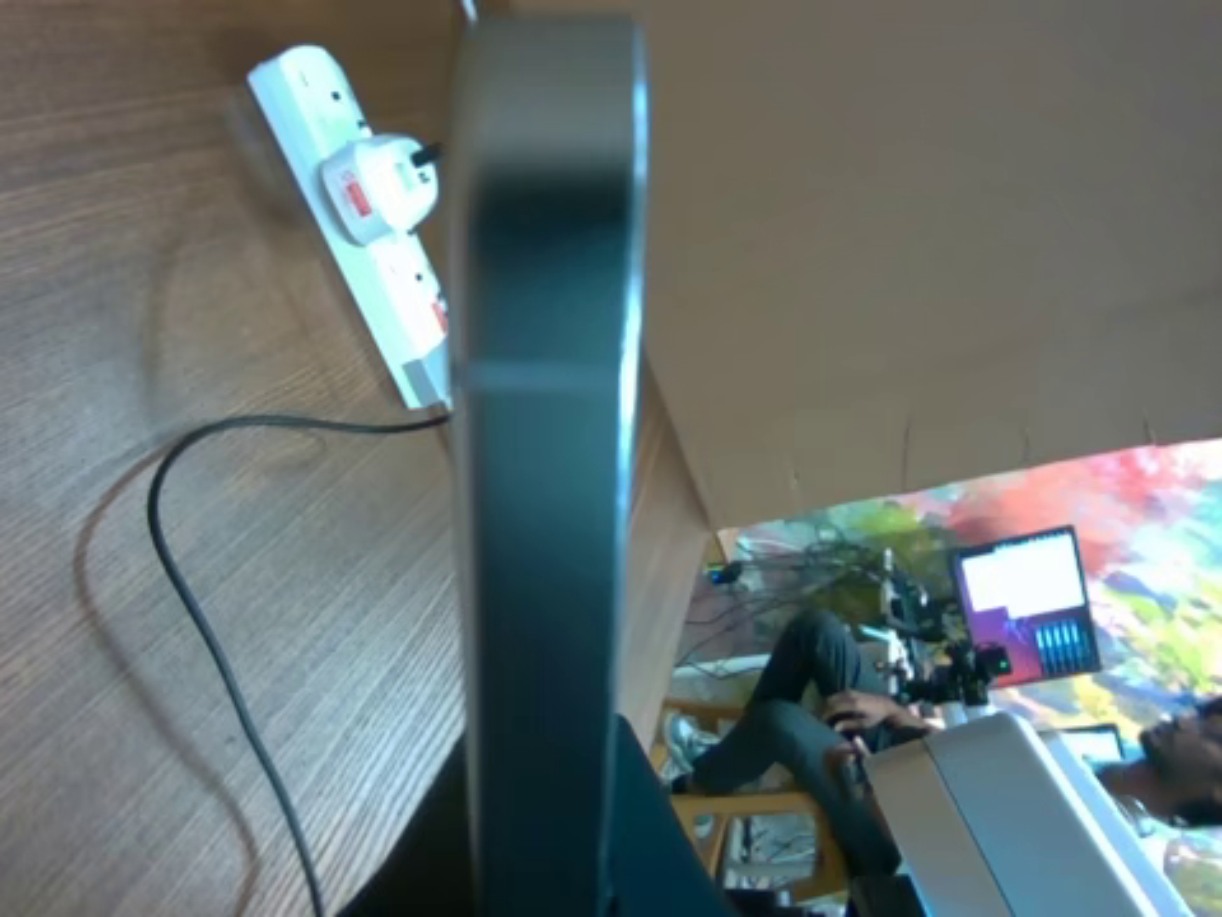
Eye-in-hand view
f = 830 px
(1) How far is the monitor at (x=1022, y=587) from where the picture was taken in m? Tell me briefly.
Solution: Approximately 2.33 m.
(2) Hey, how wide's the monitor at (x=1022, y=587) in m? Tell me briefly.
Solution: Somewhere near 0.32 m.
